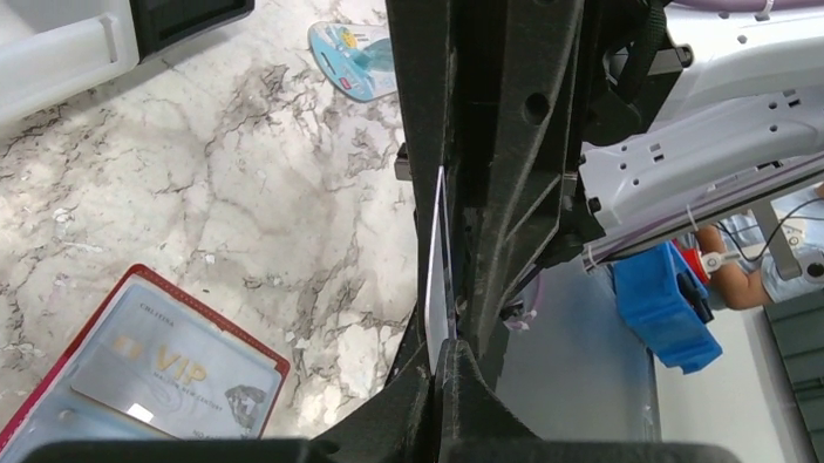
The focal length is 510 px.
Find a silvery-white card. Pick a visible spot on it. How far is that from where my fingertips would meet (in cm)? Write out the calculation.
Where the fingertips would meet: pixel (440, 351), depth ≈ 14.9 cm
Silvery-white card: pixel (162, 368), depth ≈ 24.6 cm
Ahead = object depth - fingertip depth = 24.6 - 14.9 = 9.7 cm
Right of the fingertips ≈ -14.1 cm
Down from the fingertips ≈ 2.1 cm
Total distance = sqrt(ahead^2 + right^2 + down^2) = sqrt(9.7^2 + (-14.1)^2 + 2.1^2) = 17.2 cm
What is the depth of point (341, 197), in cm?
41.5
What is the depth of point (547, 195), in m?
0.207
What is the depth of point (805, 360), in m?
2.461
